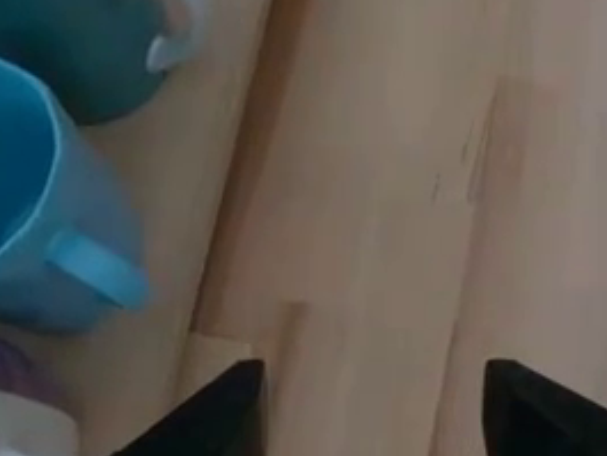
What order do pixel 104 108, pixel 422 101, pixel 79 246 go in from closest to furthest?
pixel 79 246, pixel 104 108, pixel 422 101

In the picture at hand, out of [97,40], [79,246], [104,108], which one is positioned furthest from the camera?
[104,108]

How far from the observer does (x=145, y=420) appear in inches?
12.03

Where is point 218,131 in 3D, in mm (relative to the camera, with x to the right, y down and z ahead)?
(-40, -45, 355)

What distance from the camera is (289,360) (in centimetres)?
35.1

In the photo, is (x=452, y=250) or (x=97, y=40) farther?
(x=452, y=250)

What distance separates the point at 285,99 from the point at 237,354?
0.142 m

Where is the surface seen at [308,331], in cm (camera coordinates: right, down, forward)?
(0.2, 5.0, 35.6)

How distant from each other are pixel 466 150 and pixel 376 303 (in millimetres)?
93

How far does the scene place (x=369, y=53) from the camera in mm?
412

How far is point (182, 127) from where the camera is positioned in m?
0.358

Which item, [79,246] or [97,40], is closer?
[79,246]

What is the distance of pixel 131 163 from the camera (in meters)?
0.355

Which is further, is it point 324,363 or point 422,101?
point 422,101

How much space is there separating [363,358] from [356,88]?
14.8 centimetres

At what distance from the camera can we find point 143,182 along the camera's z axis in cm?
35.0

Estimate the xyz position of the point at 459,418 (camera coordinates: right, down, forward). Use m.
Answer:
(0.070, 0.086, 0.329)

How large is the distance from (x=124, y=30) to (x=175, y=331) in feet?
0.419

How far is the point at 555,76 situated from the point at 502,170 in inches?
2.42

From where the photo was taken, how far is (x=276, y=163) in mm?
394

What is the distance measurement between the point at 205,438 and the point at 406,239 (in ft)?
0.971

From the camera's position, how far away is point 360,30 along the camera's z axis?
41.9 centimetres

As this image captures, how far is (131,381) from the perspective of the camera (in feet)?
1.027
